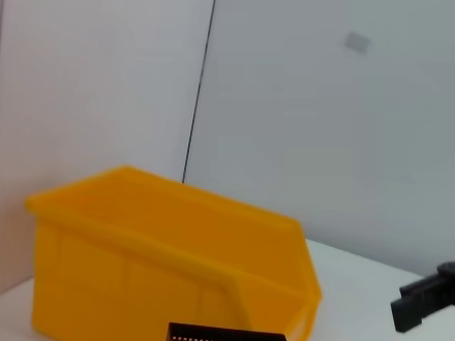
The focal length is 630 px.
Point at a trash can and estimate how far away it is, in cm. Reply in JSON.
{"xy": [157, 274], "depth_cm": 45.1}
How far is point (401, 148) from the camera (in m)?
0.792
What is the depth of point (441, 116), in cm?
76.9
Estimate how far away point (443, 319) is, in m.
0.672
